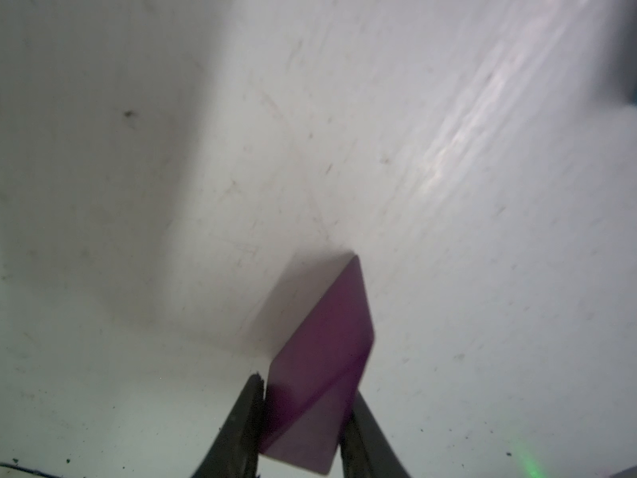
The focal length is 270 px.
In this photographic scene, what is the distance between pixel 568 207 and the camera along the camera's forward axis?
0.073m

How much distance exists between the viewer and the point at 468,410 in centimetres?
12.0

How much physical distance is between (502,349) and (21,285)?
17.2cm

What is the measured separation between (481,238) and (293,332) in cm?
6.6

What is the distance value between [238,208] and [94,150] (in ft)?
0.127

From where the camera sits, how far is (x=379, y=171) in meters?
0.068

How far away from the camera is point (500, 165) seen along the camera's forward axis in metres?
0.068

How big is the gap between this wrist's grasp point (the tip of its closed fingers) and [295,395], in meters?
0.018

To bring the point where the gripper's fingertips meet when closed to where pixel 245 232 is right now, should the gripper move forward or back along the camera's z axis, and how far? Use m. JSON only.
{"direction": "back", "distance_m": 0.018}

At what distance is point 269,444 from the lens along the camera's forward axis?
7.9 centimetres

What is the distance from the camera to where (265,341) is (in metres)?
0.101

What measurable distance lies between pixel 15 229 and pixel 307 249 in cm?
9.1

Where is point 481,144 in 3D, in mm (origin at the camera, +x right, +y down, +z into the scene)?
(38, -21, 65)

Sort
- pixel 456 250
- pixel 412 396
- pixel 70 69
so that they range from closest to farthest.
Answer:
pixel 70 69 < pixel 456 250 < pixel 412 396

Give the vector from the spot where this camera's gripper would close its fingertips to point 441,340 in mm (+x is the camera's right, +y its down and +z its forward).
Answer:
(49, -15, 3)

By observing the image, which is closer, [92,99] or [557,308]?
[92,99]

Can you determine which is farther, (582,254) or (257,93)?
(582,254)

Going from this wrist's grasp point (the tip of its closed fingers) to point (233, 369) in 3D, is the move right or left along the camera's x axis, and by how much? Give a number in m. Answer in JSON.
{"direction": "left", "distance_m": 0.029}

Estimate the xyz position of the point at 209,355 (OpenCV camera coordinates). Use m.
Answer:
(-0.044, 0.044, 0.105)

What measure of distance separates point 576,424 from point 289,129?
0.165 m

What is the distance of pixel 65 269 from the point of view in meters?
0.085

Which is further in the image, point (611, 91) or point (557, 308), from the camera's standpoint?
point (557, 308)

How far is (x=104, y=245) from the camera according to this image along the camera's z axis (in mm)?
80

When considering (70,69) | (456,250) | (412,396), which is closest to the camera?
(70,69)

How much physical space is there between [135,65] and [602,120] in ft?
0.341

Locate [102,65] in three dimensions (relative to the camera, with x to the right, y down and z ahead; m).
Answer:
(-0.049, -0.036, 0.056)

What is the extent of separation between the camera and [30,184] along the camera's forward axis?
0.230 ft
